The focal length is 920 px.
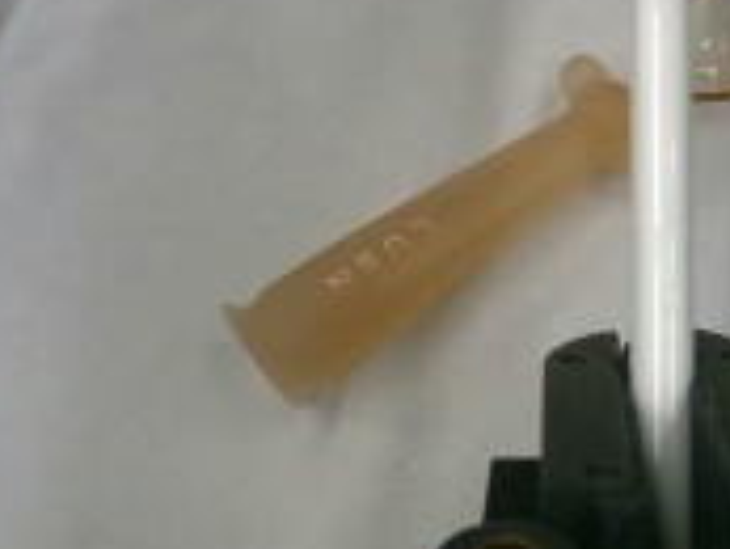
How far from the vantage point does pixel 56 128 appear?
0.653ft

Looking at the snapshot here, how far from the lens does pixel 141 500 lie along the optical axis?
16.6 centimetres

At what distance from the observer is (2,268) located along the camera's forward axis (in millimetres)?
190

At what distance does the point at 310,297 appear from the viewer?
0.154 metres

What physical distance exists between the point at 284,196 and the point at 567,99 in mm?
56

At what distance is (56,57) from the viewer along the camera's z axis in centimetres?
20.6

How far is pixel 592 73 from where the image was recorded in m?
0.166

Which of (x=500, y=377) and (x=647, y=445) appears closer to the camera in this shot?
(x=647, y=445)

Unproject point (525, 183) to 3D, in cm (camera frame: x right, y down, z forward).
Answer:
(2.8, -1.6, 15.7)

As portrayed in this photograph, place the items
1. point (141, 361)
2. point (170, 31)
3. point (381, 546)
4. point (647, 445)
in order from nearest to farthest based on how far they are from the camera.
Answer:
point (647, 445), point (381, 546), point (141, 361), point (170, 31)

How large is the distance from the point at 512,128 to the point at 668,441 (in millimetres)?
97

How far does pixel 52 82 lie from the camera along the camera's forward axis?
0.203 m

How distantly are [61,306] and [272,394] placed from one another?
4.5 centimetres

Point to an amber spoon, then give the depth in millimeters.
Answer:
(466, 221), 154 millimeters

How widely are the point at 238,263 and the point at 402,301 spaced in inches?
1.53

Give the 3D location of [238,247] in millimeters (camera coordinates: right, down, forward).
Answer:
(-22, -5, 179)

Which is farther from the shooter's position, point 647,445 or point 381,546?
point 381,546

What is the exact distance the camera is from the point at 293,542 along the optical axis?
15.6 cm
